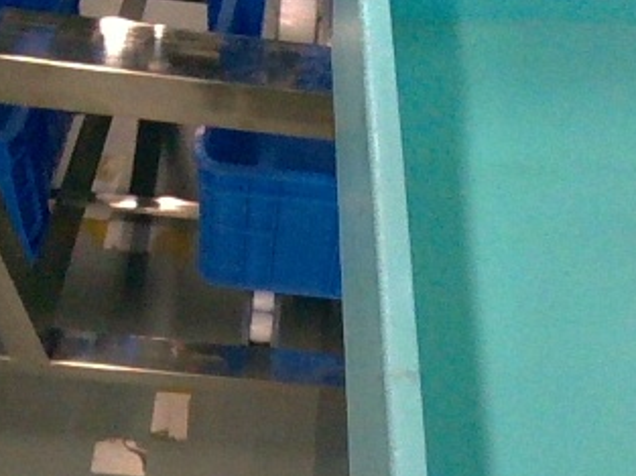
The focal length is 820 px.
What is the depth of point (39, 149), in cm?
79.3
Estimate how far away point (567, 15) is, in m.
0.22
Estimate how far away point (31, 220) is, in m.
0.81
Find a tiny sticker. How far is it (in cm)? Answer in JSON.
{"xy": [118, 456], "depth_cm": 103.8}
